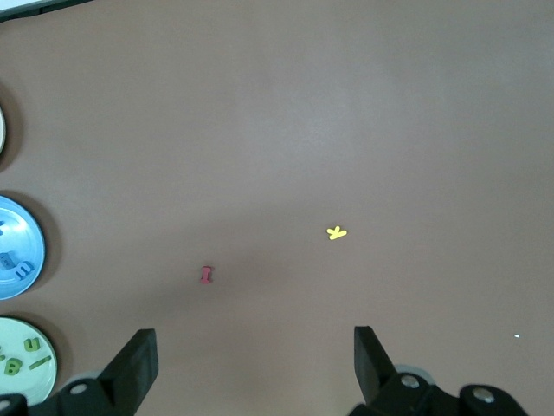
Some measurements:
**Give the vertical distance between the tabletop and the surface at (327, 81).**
0.0cm

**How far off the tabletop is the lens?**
61.2cm

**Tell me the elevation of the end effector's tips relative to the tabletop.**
45.7cm

